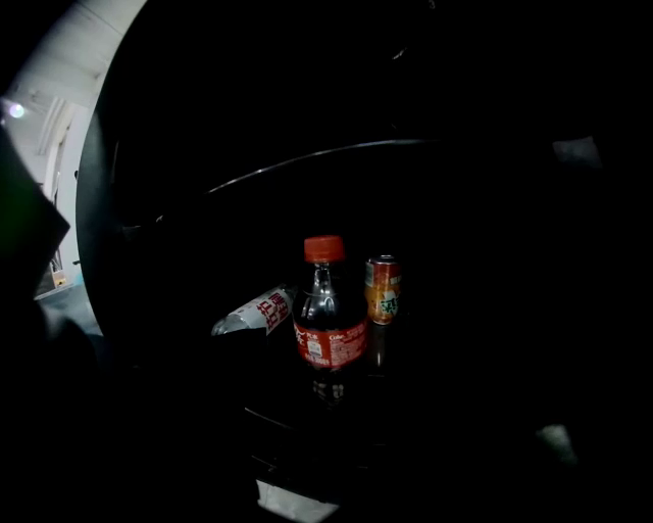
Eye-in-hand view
Work out how far the point at x=233, y=318 is from the orange can at pixel x=383, y=290. (Unit: millimetres) Answer: The point at x=233, y=318 and the orange can at pixel x=383, y=290 sit about 232 mm from each other.
What is the direct line distance between the point at x=390, y=277 and the point at x=401, y=279 in millimetres? Answer: A string stretched from the point at x=390, y=277 to the point at x=401, y=279 would measure 24 mm.
Compare the depth of the point at x=233, y=318 and the orange can at pixel x=383, y=290. Which is farther? Answer: Of the point at x=233, y=318 and the orange can at pixel x=383, y=290, the one farther from the camera is the orange can at pixel x=383, y=290.
What's the camera's distance to the point at x=390, y=277 in millimetres? Answer: In camera coordinates, the point at x=390, y=277 has a depth of 229 mm.
